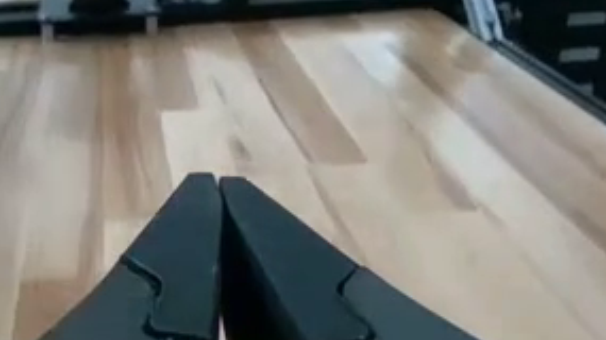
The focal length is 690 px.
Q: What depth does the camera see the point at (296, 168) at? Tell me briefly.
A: 18.2 inches or so.
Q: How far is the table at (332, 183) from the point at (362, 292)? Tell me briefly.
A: Best guess: 14.8 inches.
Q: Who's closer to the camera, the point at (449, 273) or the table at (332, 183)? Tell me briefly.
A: The point at (449, 273) is closest.
